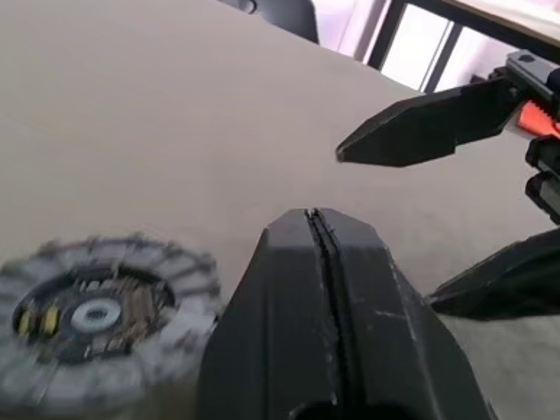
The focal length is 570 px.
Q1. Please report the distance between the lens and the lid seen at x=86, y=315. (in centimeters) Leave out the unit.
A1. 17

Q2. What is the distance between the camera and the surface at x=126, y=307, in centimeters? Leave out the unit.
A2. 18

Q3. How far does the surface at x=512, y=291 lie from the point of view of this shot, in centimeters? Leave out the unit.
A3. 17

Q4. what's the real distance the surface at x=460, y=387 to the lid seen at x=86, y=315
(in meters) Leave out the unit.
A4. 0.14

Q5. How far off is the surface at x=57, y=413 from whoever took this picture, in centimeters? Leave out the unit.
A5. 15

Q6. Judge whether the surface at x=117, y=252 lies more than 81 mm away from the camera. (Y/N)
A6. Y

